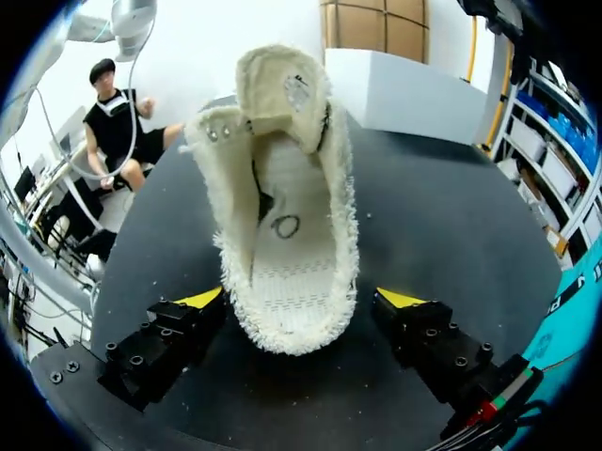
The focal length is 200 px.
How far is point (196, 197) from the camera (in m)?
0.200
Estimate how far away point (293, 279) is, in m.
0.125
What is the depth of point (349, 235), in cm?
9.6
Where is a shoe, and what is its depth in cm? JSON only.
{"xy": [283, 208], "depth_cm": 17.0}
